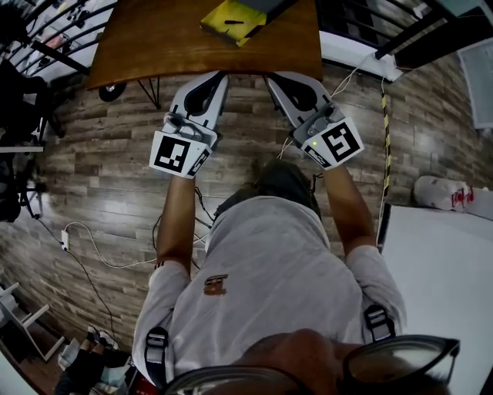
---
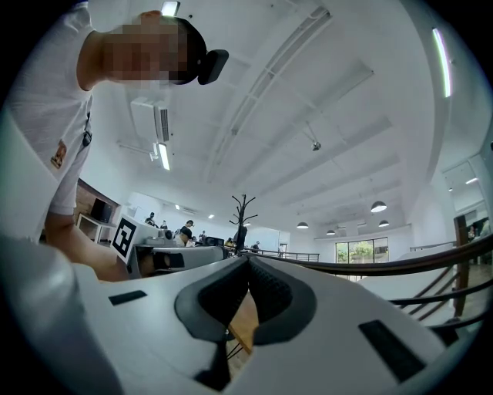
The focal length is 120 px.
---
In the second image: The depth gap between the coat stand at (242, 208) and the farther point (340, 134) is 0.79 m.
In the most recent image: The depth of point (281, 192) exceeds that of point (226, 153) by 2.22 m.
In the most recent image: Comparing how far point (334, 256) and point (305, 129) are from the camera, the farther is point (334, 256).
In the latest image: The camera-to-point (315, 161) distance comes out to 3.71 m.
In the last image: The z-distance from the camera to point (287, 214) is 7.02 m.
